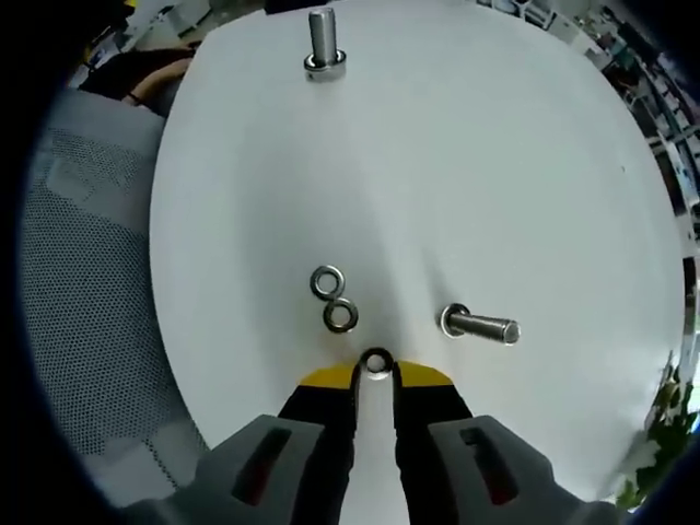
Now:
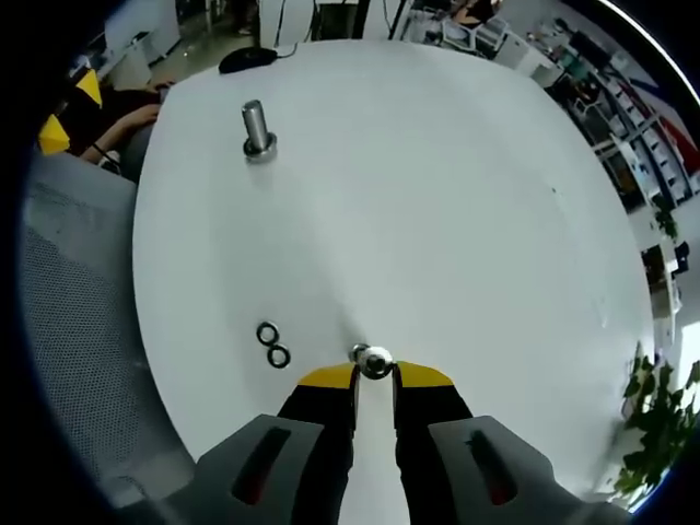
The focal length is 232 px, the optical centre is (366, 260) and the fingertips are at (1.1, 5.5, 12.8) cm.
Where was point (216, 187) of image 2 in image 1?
[266, 106]
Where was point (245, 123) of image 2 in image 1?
[311, 30]
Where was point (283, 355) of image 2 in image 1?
[346, 314]
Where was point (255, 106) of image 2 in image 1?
[326, 11]
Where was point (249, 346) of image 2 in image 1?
[283, 310]
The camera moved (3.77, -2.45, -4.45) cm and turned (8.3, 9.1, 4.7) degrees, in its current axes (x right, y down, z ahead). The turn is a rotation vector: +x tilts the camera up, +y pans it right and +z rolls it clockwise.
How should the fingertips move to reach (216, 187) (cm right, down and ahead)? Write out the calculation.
In image 1: (266, 106)
Lens distortion: too large to triangulate
Depth by eye: about 19.2 cm
Right of the camera: about -15.4 cm
Down from the camera: about -7.5 cm
Offset = (right, down, depth) - fingertips = (-15.4, -7.5, 19.2) - (1.1, 5.5, 12.8) = (-16.5, -13.0, 6.4) cm
Is that point where the fingertips would close? no
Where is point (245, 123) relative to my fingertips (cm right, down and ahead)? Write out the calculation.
In image 1: (311, 30)
Lens distortion: too large to triangulate
Depth by eye: about 16.0 cm
Right of the camera: about -10.8 cm
Down from the camera: about -12.4 cm
Offset = (right, down, depth) - fingertips = (-10.8, -12.4, 16.0) - (1.1, 5.5, 12.8) = (-11.9, -17.9, 3.2) cm
Is that point where the fingertips would close? no
